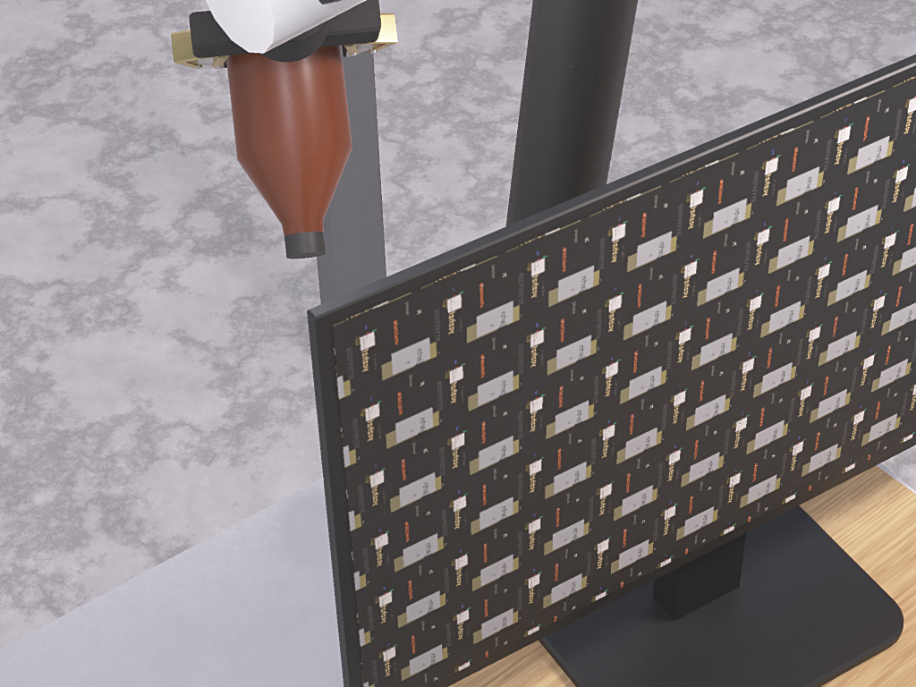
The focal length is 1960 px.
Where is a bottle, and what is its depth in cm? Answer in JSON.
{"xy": [292, 138], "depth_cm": 145.1}
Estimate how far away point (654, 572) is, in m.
1.251
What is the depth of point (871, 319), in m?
1.210
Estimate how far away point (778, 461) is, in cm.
125.1
